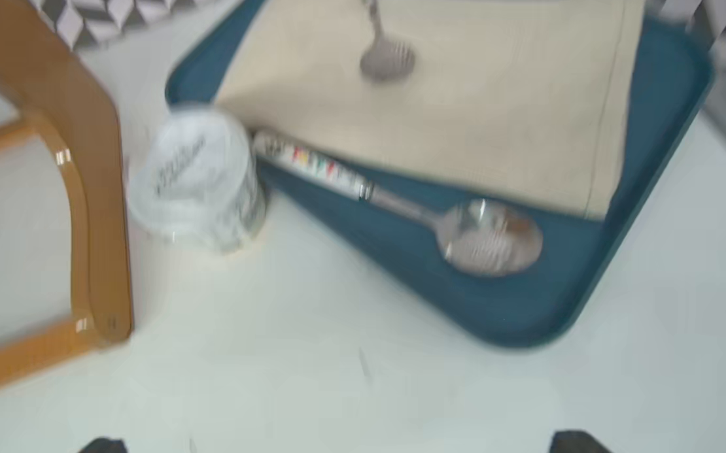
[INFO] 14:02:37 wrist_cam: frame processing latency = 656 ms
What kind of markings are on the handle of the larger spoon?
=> Small colorful marks on white
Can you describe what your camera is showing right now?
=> I'm looking down at a white surface with a dark blue tray on it, holding a beige cloth and metal utensils. A whitish round container sits beside the tray, and part of a brown wooden-looking frame is at the left. The picture is rather blurry.
Please report the distance between the lens and the dark blue tray at (533, 306). Tell me briefly.
=> 23.5 centimetres, roughly.
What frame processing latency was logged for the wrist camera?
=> 656 ms
Estimate the distance between the camera and the white cup at (191, 184). Tell me briefly.
=> Maybe 21.6 centimetres.
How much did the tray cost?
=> I can't tell from the image.
